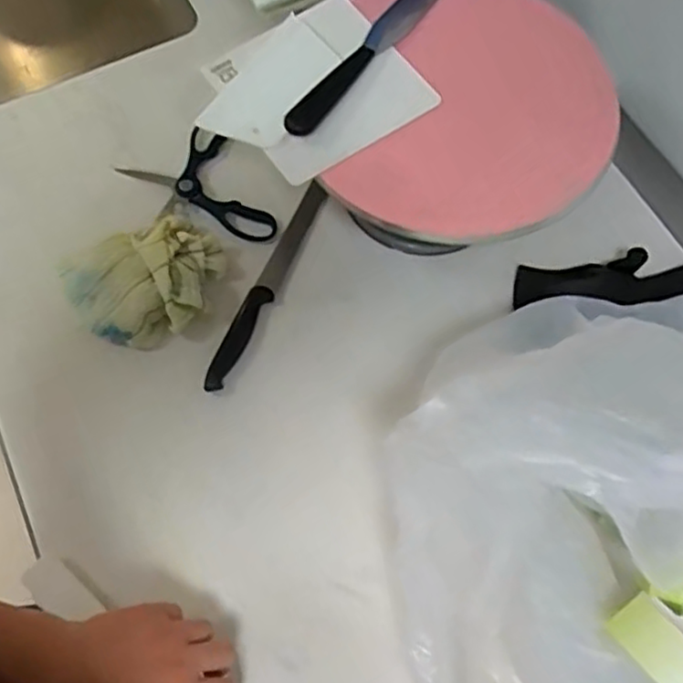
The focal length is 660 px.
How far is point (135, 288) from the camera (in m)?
0.650
